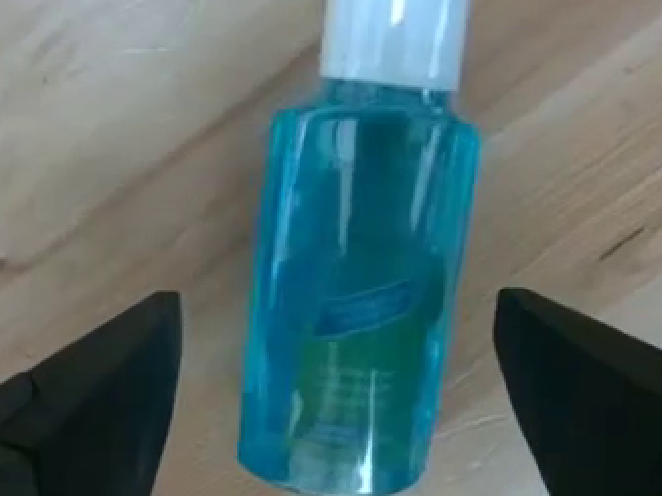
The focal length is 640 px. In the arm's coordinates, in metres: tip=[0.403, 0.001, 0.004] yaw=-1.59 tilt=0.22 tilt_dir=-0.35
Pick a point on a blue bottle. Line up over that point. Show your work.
Blue bottle: at (356, 271)
Going straight down, the gripper lands at: (347, 309)
Gap right in the picture ≈ 0.000 m
Gap up in the picture ≈ 0.009 m
Picture right, in the arm's axes = (cos(yaw), sin(yaw)) = (cos(-1.59), sin(-1.59)) = (-0.019, -1.000)
Picture up, in the arm's axes = (-sin(yaw), cos(yaw)) = (1.000, -0.019)
Move = gap right × picture right + gap up × picture up = 0.000 × (-0.019, -1.000) + 0.009 × (1.000, -0.019) = (0.009, 0.000) m
Goal = tip + move = (0.403, 0.001) + (0.009, 0.000) = (0.412, 0.001) m
Length of the move = √(0.009² + 0.000²) = 0.009 m
Already lined up (within 0.02 m)? 0.009 < 0.02, so yes
